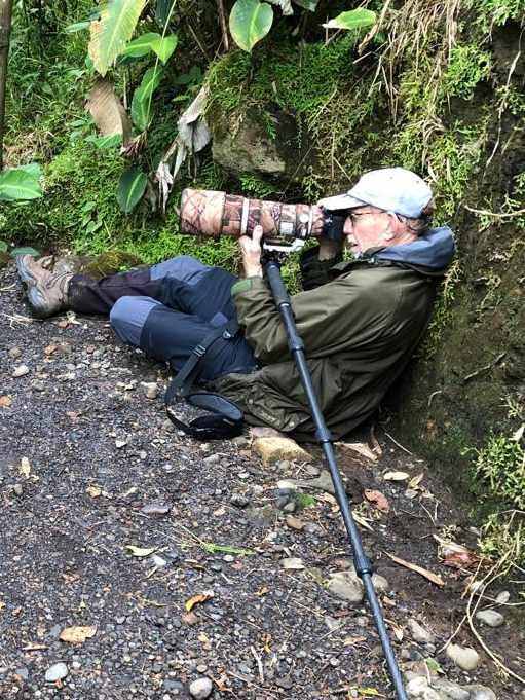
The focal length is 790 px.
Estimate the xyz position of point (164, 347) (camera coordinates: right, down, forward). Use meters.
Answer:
(-0.53, -0.01, 4.29)

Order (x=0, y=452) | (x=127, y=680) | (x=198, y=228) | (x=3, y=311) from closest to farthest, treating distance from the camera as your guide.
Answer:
(x=127, y=680)
(x=0, y=452)
(x=198, y=228)
(x=3, y=311)

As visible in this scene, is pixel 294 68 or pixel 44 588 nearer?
pixel 44 588

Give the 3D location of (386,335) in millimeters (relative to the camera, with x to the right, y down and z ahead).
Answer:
(607, -70, 3840)

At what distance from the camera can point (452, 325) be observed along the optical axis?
3.88 metres

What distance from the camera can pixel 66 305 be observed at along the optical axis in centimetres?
492

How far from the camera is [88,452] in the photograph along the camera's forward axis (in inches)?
142

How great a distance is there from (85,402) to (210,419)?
68cm

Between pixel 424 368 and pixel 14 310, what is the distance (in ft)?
8.53

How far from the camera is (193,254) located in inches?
215

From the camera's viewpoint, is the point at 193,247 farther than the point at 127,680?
Yes

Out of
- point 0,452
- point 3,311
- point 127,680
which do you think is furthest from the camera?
point 3,311

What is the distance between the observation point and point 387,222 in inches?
152

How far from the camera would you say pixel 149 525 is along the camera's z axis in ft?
10.5

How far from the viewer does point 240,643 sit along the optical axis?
2729mm

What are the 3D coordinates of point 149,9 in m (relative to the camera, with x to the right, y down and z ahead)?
(-0.81, -2.43, 5.61)

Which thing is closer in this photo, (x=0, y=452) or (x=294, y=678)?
(x=294, y=678)

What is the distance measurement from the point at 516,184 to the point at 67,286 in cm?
274

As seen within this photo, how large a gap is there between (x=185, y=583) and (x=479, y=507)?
1.37 m

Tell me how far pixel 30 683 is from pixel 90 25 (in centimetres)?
456

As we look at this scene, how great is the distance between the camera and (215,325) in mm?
4363

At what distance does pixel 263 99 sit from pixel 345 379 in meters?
2.06

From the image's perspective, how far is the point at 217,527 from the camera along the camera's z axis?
3270 mm
